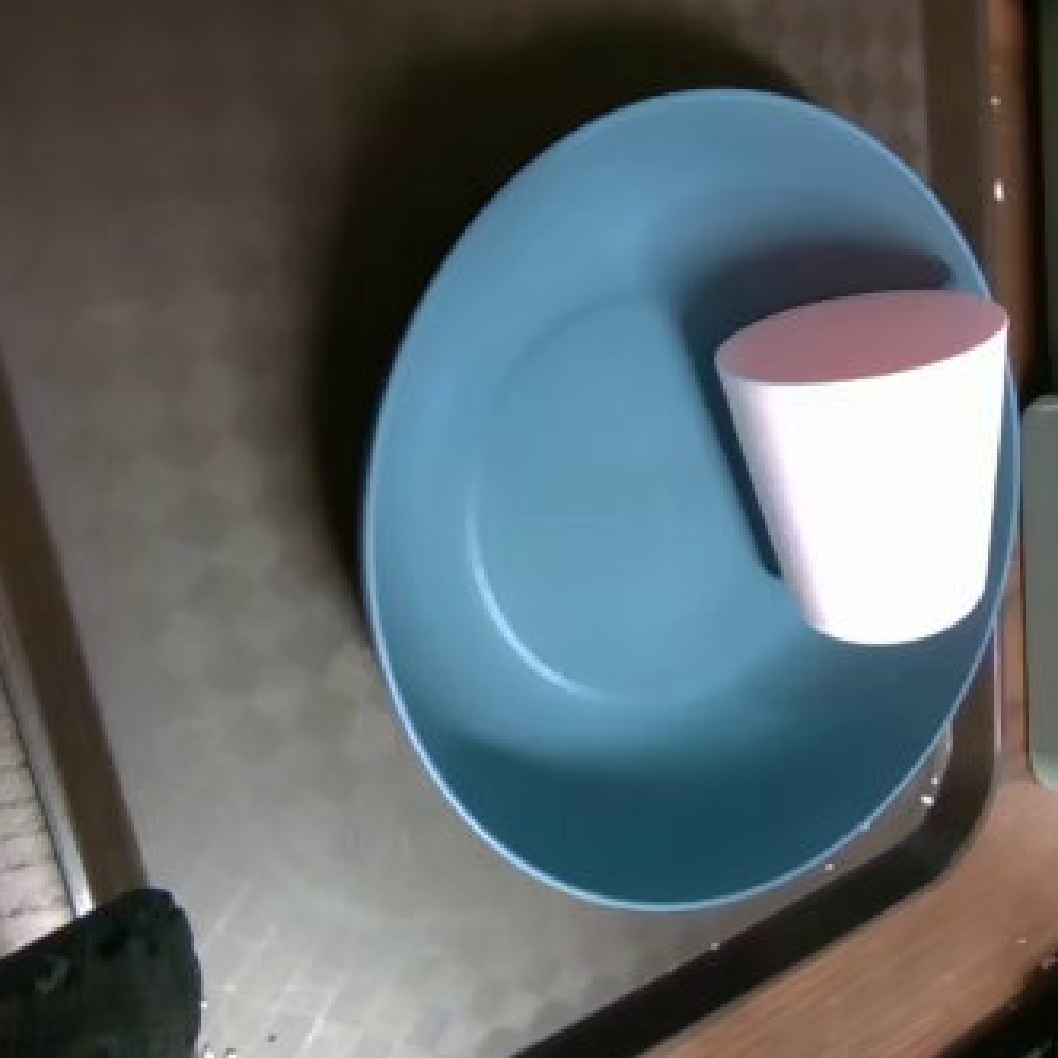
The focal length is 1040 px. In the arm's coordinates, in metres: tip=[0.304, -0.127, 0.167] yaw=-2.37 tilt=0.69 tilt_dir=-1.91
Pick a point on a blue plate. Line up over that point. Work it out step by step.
Blue plate: at (664, 744)
Going straight down, the gripper lands at: (217, 617)
Error right in the image ≈ 0.121 m
Error up in the image ≈ -0.052 m
Image right, in the arm's axes = (cos(yaw), sin(yaw)) = (cos(-2.37), sin(-2.37)) = (-0.717, -0.697)
Image up, in the arm's axes = (-sin(yaw), cos(yaw)) = (0.697, -0.717)
Move = error right · image right + error up · image up = 0.121 · (-0.717, -0.697) + (-0.052) · (0.697, -0.717) = (-0.123, -0.047) m
Goal = tip + move = (0.304, -0.127) + (-0.123, -0.047) = (0.181, -0.174) m
Distance to move = √((-0.123)² + (-0.047)²) = 0.132 m
Already lined up (within 0.02 m)? 0.132 ≥ 0.02, so no
